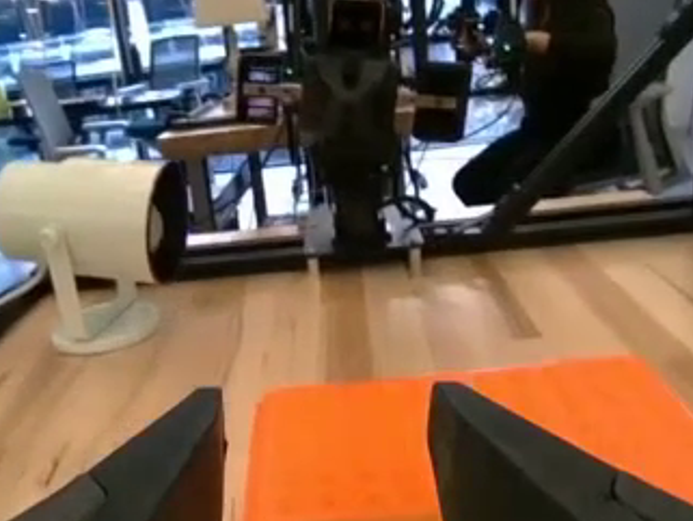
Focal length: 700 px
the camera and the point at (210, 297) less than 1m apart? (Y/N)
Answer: Y.
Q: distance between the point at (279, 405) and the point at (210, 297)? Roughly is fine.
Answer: Close to 0.36m.
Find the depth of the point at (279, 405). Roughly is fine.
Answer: The point at (279, 405) sits about 0.37m away.
